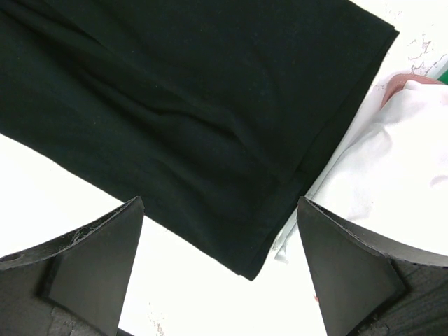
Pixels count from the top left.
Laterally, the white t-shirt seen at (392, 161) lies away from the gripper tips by 12.1 cm to the right.
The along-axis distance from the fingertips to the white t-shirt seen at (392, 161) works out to 4.5 cm.
